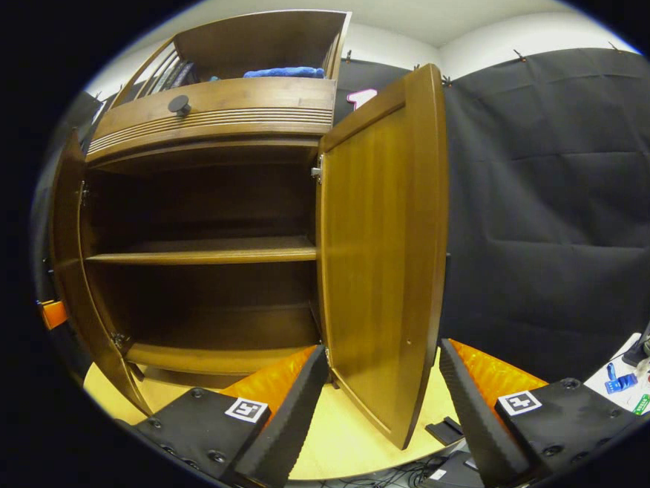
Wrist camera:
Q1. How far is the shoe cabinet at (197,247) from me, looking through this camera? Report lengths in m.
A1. 0.492

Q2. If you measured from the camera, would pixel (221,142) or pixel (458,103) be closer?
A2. pixel (221,142)

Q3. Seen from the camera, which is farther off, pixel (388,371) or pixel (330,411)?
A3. pixel (330,411)

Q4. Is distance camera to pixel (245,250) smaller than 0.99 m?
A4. Yes

